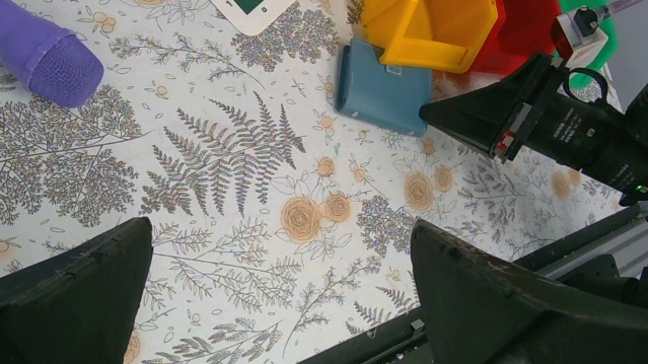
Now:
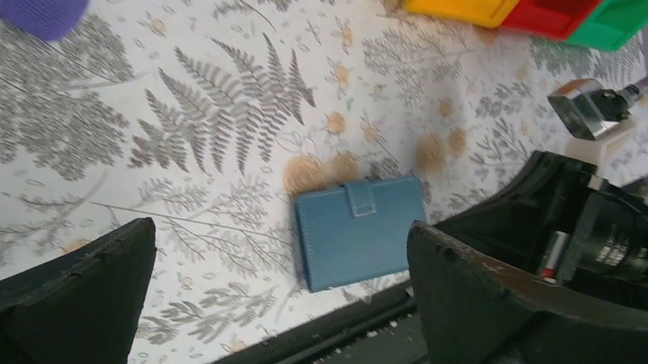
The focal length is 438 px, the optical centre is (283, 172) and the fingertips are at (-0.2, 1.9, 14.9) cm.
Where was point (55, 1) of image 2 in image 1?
[76, 74]
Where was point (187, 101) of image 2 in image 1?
[189, 153]
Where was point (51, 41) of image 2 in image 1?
[71, 108]
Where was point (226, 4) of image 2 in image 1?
[220, 69]
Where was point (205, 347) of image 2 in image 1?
out of view
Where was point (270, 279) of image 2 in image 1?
[274, 313]
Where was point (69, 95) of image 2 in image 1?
[86, 153]
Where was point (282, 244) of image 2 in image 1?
[283, 280]
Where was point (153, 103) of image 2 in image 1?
[160, 157]
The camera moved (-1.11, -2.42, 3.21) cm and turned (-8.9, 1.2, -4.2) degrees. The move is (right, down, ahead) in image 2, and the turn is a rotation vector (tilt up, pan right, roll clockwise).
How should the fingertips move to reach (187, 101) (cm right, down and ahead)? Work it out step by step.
Same point in image 1: (189, 153)
Lens distortion: small
Without the rotation = (189, 153) rotated by (8.9, -1.2, 4.2) degrees = (182, 76)
Disparity in y = 76 - 101 = -25 px
Pixels from centre = 76 - 172 = -96 px
Depth = (focal length * move down - pixels from centre * move ahead) / disparity = (438 * (-2.42) - (-96) * 3.21) / (-25) = (-1059.96 - (-308.16)) / (-25) = -751.8 / (-25) = 30.1 cm
Right of the camera = (x - centre x) * depth / focal length = (187 - 283) * 30.1 / 438 = -6.6 cm
Down from the camera = (y - centre y) * depth / focal length = (101 - 172) * 30.1 / 438 = -4.9 cm
Offset = (right, down, depth) - fingertips = (-6.6, -4.9, 30.1) - (-0.2, 1.9, 14.9) = (-6.4, -6.8, 15.2) cm
Would closing now pinch that exact spot? no
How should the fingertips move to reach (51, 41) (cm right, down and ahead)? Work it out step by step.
Same point in image 1: (71, 108)
Lens distortion: small
Without the rotation = (71, 108) rotated by (8.9, -1.2, 4.2) degrees = (59, 18)
Disparity in y = 18 - 41 = -23 px
Pixels from centre = 18 - 172 = -154 px
Depth = (focal length * move down - pixels from centre * move ahead) / disparity = (438 * (-2.42) - (-154) * 3.21) / (-23) = (-1059.96 - (-494.34)) / (-23) = -565.62 / (-23) = 24.6 cm
Right of the camera: about -13.2 cm
Down from the camera: about -7.4 cm
Offset = (right, down, depth) - fingertips = (-13.2, -7.4, 24.6) - (-0.2, 1.9, 14.9) = (-13.0, -9.3, 9.7) cm
Would closing now pinch that exact spot? no
